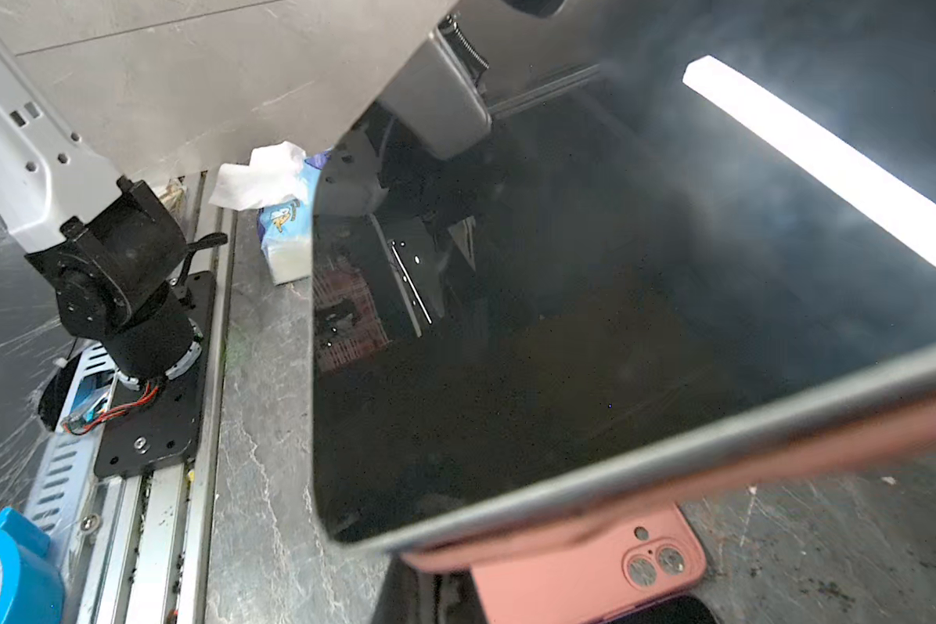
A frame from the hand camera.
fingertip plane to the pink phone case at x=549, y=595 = 12.1 cm.
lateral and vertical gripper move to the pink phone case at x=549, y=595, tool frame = 6.1 cm right / 19.8 cm down.
